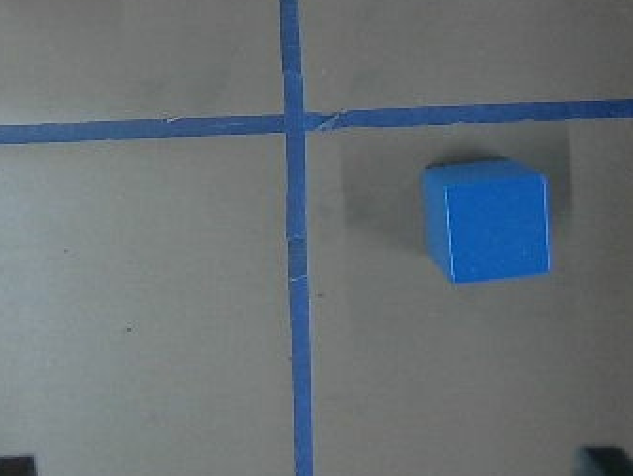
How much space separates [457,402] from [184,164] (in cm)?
20.0

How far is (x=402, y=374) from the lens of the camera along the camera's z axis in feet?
1.631

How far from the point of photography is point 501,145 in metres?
0.470

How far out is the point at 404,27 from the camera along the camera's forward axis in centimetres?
45.1

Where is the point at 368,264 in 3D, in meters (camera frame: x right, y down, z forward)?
(0.028, 0.014, 0.480)

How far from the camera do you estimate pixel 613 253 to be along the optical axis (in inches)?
19.29

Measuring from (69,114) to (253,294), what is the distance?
138 mm

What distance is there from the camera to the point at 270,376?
19.34 inches

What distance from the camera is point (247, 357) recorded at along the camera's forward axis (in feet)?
1.599

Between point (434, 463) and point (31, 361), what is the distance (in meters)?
0.231

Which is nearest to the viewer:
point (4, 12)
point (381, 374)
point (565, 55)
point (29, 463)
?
point (29, 463)

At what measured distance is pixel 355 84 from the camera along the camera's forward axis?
456mm

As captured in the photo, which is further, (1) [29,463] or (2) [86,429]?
(2) [86,429]

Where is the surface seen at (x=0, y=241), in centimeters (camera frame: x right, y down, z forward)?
(-16.9, 0.3, 46.1)

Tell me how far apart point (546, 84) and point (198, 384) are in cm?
24.7

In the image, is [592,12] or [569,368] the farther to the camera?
[569,368]

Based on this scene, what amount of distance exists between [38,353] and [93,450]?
2.48 inches

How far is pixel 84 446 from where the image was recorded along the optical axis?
492 mm

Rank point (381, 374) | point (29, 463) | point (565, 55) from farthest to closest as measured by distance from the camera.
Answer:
point (381, 374) > point (565, 55) > point (29, 463)

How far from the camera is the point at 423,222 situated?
1.566 feet

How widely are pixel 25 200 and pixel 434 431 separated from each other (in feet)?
0.847

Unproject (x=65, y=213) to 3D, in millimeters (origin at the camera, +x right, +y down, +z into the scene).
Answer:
(-134, -13, 460)

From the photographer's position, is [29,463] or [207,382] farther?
[207,382]
